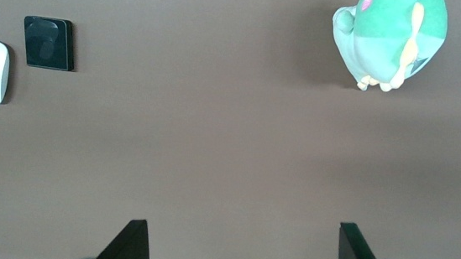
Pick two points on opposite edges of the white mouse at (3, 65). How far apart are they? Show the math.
True size: about 9.4 cm
Edge pixels: (3, 44), (3, 97)
Apparent size = 97 - 44 = 53 px
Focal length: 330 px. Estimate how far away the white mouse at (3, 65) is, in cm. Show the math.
Distance = focal length * true size / apparent size = 330 * 9.4 / 53 = 58.5 cm
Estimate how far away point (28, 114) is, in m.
0.583
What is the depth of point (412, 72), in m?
0.373
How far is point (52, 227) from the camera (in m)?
0.640
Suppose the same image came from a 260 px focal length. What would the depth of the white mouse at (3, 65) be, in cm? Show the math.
Distance = focal length * true size / apparent size = 260 * 9.4 / 53 = 46.1 cm
